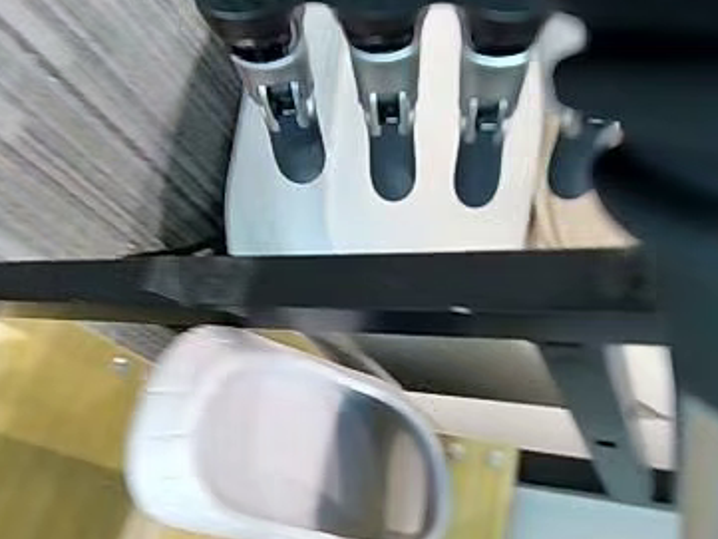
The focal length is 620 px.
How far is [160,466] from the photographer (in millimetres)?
230

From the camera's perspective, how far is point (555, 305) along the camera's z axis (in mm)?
185

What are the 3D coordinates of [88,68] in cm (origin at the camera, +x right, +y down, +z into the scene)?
(-27.5, -20.9, 71.9)

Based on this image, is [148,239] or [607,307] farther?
[148,239]

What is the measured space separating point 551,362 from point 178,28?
73.5 cm

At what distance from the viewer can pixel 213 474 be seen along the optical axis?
0.780 feet

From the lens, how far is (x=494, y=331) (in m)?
0.201

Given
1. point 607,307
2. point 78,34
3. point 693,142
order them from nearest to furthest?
1. point 693,142
2. point 607,307
3. point 78,34

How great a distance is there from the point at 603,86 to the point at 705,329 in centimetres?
2.8

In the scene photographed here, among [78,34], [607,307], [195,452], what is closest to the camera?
[607,307]

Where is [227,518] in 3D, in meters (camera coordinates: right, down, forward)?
(-0.048, 0.094, 0.242)

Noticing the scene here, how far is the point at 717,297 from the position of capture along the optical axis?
57 millimetres

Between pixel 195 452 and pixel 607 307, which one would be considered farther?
pixel 195 452

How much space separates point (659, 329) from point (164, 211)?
2.303ft

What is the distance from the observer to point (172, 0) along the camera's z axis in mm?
796

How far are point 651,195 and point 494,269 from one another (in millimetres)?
149

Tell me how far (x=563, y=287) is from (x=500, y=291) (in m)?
0.022

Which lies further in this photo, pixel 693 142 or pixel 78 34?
pixel 78 34

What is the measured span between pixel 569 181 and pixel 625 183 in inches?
3.41

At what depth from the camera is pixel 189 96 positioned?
81.8cm

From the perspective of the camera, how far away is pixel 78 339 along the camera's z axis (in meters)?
0.401

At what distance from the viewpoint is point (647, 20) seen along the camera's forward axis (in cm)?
5.1

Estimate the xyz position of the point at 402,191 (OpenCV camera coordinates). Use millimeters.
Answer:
(13, -22, 181)
